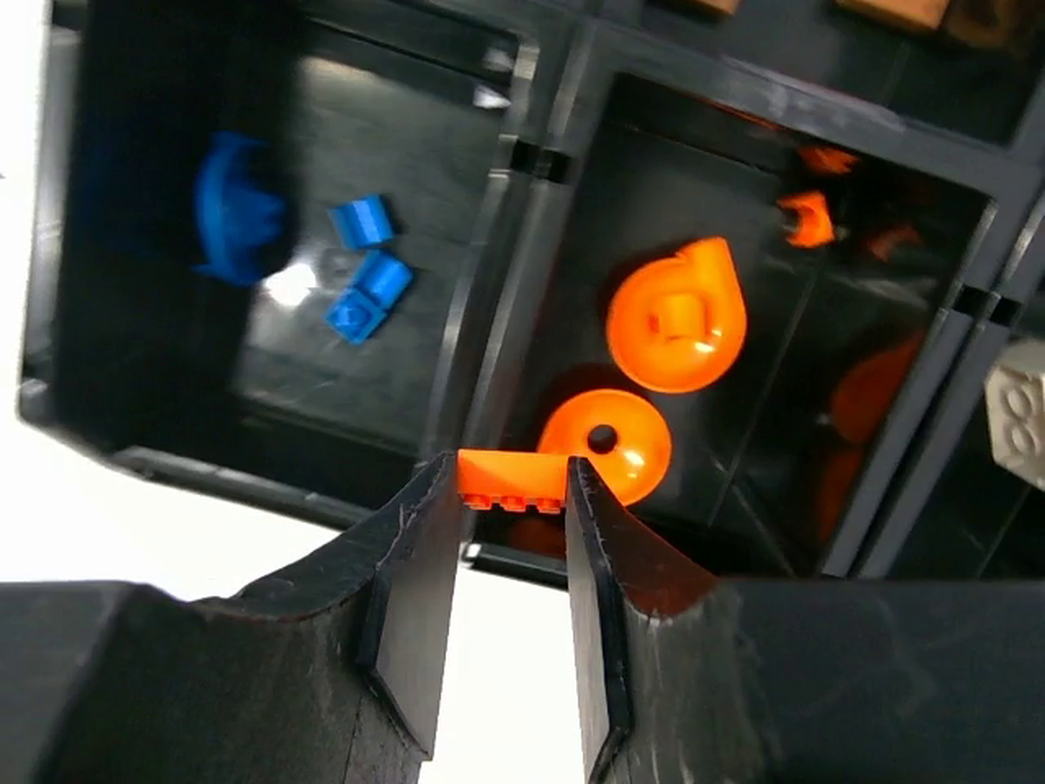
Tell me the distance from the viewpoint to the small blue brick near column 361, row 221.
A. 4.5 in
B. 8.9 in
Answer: B. 8.9 in
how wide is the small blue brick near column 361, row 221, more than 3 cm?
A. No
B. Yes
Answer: A. No
